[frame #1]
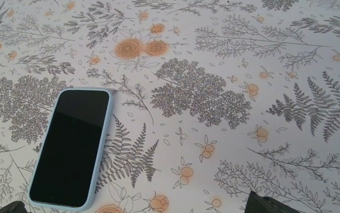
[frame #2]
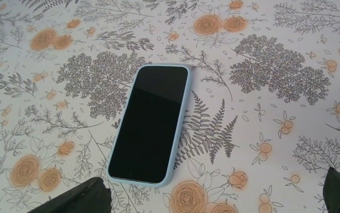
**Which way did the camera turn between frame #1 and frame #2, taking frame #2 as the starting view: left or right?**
right

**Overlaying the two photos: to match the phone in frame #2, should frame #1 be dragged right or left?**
right

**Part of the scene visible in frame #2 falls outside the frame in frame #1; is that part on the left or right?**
left

